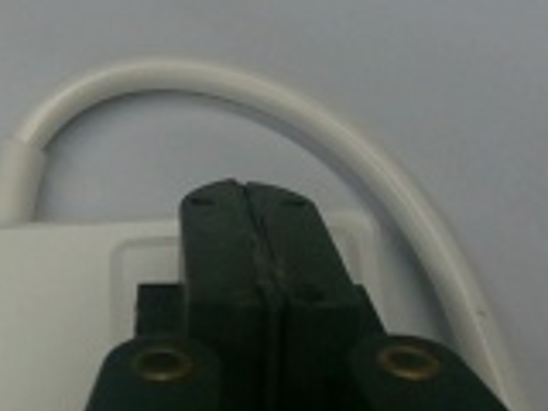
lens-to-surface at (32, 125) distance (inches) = 5.5
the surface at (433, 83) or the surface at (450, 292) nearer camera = surface at (450, 292)
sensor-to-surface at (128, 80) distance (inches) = 5.8
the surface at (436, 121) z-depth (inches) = 6.2
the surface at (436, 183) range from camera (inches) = 6.0
